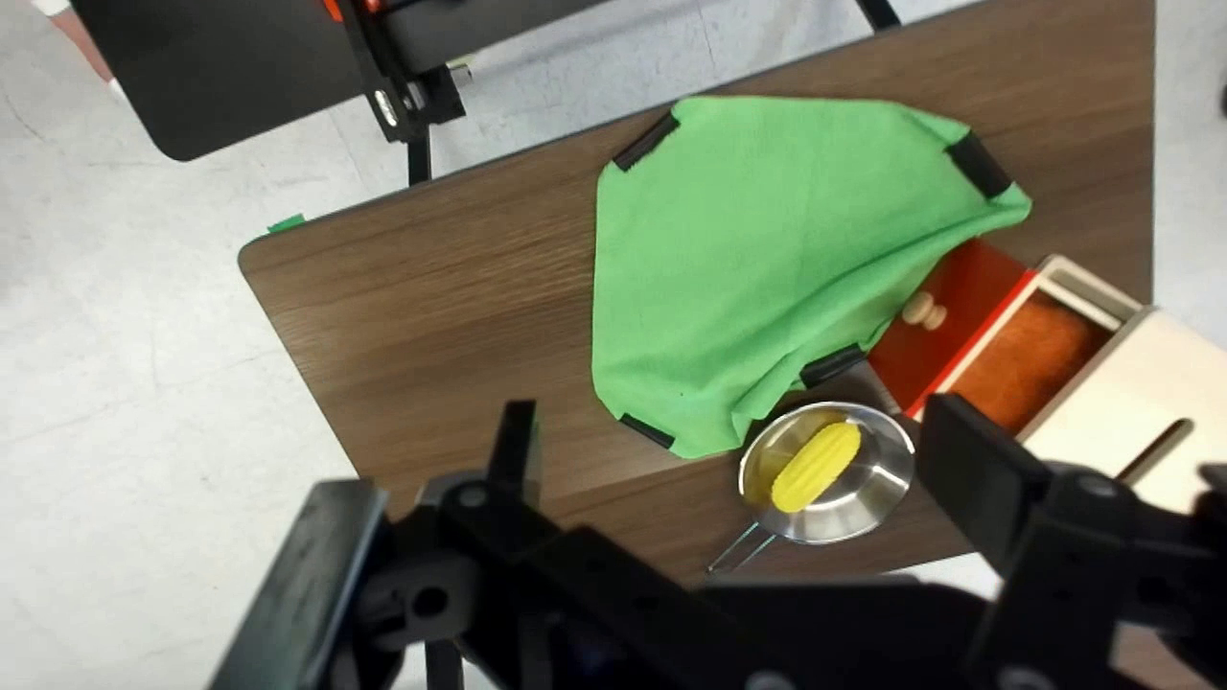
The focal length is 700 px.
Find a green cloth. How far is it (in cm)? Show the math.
Location: (748, 240)
Edges: (592, 377), (912, 108)
Size in the image = √((912 − 592)² + (377 − 108)²) = 418 px
Physical size ≈ 29.5 cm
Distance from the camera = focal length × physical size / size in the image = 700 × 29.5 / 418 = 49.4 cm
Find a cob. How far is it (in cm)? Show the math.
Location: (816, 468)
Edges: (777, 508), (856, 423)
Size in the image = √((856 − 777)² + (508 − 423)²) = 116 px
Physical size ≈ 9.6 cm
Distance from the camera = focal length × physical size / size in the image = 700 × 9.6 / 116 = 57.9 cm
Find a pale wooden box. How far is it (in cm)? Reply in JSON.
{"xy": [1175, 374], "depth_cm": 39.8}
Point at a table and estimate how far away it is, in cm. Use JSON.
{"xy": [431, 317], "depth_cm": 52.8}
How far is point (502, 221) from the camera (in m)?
0.50
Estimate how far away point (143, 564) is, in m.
1.48
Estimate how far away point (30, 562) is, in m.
1.49
